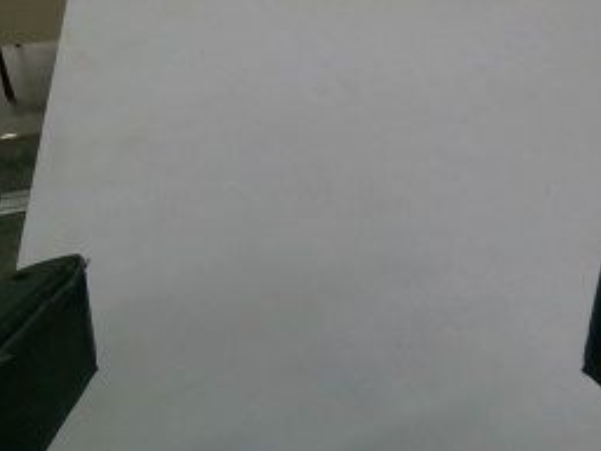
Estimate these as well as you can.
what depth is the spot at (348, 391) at 141 mm
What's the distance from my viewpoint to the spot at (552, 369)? 150 mm
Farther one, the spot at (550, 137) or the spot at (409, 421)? the spot at (550, 137)
